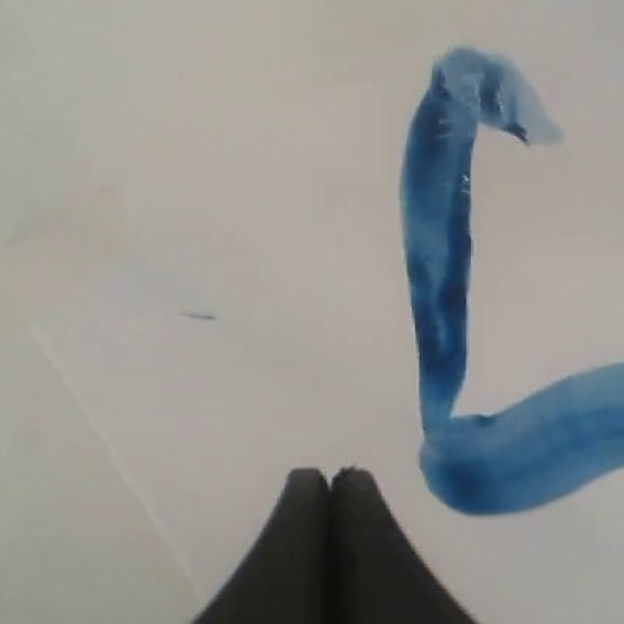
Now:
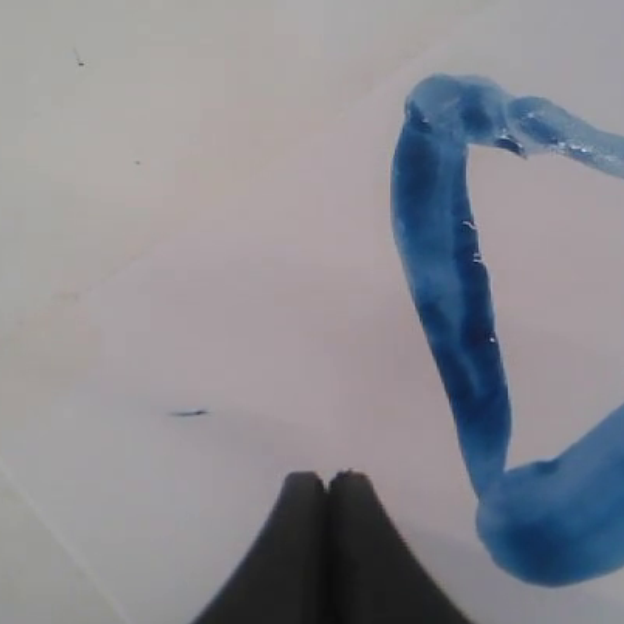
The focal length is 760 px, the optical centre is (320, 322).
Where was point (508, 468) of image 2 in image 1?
[453, 415]
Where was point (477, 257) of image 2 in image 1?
[467, 228]
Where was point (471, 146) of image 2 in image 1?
[481, 125]
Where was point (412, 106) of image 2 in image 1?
[439, 73]
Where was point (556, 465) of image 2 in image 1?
[492, 420]
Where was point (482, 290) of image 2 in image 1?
[464, 258]
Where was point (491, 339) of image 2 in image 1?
[463, 303]
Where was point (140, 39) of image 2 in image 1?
out of view
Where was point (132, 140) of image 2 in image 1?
[176, 45]
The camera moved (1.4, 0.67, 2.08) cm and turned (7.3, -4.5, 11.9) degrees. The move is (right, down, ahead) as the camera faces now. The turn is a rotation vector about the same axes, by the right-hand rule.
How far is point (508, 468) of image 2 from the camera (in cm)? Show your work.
Same point in image 1: (453, 415)
Lens distortion: small
Corrected for the turn = (453, 415) rotated by (-7.3, 4.5, -11.9) degrees = (546, 480)
Shift in x = 546 − 508 = 38 px
Pixels from centre = 546 − 320 = 226 px
Depth = (focal length × move right − pixels from centre × move ahead) ÷ shift = (760 × 1.4 − 226 × 2.08) ÷ 38 = (1064 − 470.08) ÷ 38 = 593.92 ÷ 38 = 15.6 cm
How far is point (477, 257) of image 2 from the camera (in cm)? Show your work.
Same point in image 1: (467, 228)
Lens distortion: small
Corrected for the turn = (467, 228) rotated by (-7.3, 4.5, -11.9) degrees = (515, 289)
Shift in x = 515 − 477 = 38 px
Pixels from centre = 515 − 320 = 195 px
Depth = (focal length × move right − pixels from centre × move ahead) ÷ shift = (760 × 1.4 − 195 × 2.08) ÷ 38 = (1064 − 405.6) ÷ 38 = 658.4 ÷ 38 = 17.3 cm
